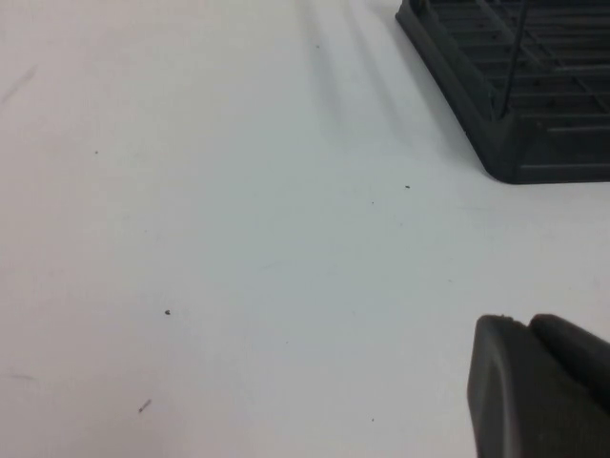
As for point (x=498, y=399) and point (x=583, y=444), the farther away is point (x=498, y=399).
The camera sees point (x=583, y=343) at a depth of 10.0 centimetres.
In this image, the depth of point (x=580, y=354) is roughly 9.6 centimetres.
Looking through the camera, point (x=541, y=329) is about 10.7 centimetres away.
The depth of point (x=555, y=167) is 35.3 centimetres.
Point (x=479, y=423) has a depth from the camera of 11.2 centimetres.
